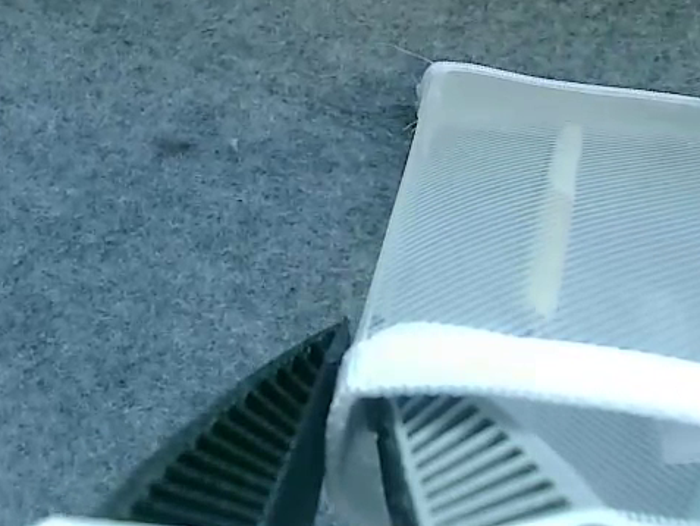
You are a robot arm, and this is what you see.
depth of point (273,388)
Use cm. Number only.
11.2

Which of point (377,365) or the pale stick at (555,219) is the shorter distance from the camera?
point (377,365)

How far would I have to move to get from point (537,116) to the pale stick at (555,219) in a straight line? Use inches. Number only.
1.9

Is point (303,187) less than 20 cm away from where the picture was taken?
no

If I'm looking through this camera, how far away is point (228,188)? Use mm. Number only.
288

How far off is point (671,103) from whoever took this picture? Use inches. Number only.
10.4

